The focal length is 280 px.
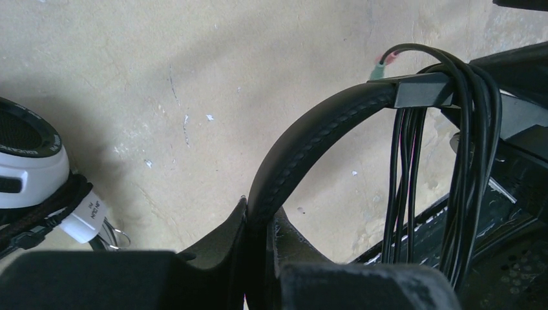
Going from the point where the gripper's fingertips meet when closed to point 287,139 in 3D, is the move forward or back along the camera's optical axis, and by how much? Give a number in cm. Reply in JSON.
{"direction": "back", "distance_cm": 4.2}

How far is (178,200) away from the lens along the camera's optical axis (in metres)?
0.271

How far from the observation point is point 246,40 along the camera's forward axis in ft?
0.833

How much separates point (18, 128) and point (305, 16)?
0.244 m

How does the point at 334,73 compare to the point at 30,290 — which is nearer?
the point at 30,290

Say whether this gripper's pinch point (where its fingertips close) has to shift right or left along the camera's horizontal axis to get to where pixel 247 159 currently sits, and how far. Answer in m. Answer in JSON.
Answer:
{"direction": "left", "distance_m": 0.023}

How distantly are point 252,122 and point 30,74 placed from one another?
185 mm

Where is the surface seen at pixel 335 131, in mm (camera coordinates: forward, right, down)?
(102, 21, -10)

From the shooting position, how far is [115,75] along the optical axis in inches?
9.30

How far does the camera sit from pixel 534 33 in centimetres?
32.2

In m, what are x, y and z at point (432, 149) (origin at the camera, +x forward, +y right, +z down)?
(0.325, 0.181, -0.010)

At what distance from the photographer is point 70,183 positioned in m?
0.207

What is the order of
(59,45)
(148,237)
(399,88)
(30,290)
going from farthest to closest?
(148,237) → (59,45) → (399,88) → (30,290)

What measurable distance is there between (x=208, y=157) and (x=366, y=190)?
0.585ft

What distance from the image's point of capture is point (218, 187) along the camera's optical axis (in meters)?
0.278

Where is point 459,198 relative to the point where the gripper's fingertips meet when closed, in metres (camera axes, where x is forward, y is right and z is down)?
(-0.039, 0.080, -0.009)

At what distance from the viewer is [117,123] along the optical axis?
245mm

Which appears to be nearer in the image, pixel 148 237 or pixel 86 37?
pixel 86 37

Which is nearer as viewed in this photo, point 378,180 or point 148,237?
point 148,237

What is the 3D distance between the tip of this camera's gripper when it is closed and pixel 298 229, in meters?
0.172

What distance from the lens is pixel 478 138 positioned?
0.341 ft

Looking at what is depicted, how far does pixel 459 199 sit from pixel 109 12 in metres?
0.276

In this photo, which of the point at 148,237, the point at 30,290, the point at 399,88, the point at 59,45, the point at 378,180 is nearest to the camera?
the point at 30,290

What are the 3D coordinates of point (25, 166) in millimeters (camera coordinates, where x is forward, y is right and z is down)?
(171, -157, 6)

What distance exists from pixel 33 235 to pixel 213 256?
0.179m

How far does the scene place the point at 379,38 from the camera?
282 mm

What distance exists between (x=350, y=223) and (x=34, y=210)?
28.6cm
